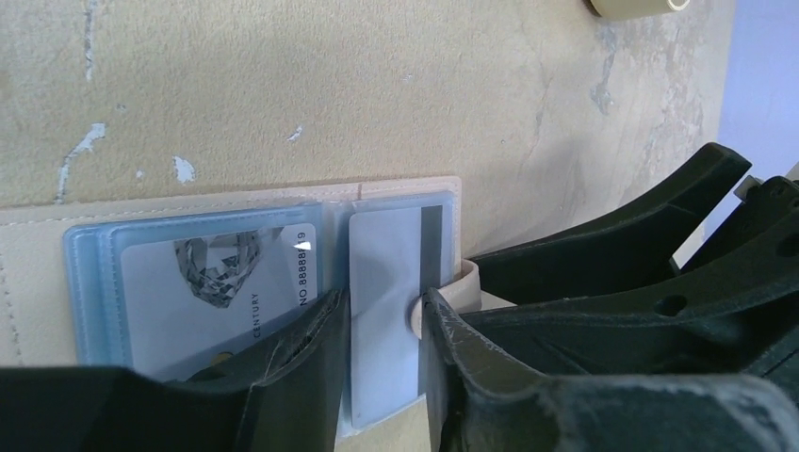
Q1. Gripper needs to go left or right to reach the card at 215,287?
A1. left

